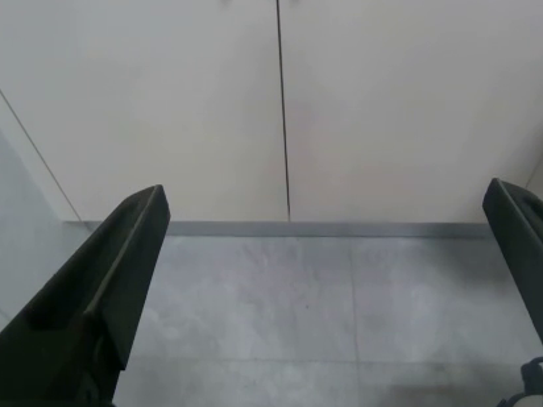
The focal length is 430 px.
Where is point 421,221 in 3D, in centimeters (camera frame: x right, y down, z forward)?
(28.4, 3.5, 77.9)

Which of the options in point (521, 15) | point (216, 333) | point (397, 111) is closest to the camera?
point (521, 15)

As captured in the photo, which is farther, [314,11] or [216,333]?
[216,333]

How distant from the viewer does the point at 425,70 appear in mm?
547

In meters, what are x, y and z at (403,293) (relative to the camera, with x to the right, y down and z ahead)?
(0.262, 0.175, 0.807)

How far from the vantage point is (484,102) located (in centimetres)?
57.6

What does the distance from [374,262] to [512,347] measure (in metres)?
0.291

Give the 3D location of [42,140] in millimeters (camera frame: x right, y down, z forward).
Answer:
(-355, -99, 688)

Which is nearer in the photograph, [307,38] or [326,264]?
[307,38]

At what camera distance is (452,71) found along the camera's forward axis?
54.5cm

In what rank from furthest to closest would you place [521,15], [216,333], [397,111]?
[216,333]
[397,111]
[521,15]

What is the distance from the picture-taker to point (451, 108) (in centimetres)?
58.9

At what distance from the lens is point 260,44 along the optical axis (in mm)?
539

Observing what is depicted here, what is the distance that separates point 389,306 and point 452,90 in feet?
1.371

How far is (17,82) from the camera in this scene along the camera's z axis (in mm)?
611

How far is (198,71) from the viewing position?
57.7cm

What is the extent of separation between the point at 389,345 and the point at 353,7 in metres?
0.555

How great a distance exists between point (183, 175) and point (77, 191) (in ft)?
0.674

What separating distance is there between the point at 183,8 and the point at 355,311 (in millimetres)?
580

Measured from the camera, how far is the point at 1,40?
56.3 centimetres

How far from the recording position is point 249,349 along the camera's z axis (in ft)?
2.490

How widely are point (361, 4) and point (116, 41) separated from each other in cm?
30.7

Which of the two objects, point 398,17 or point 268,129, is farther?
point 268,129
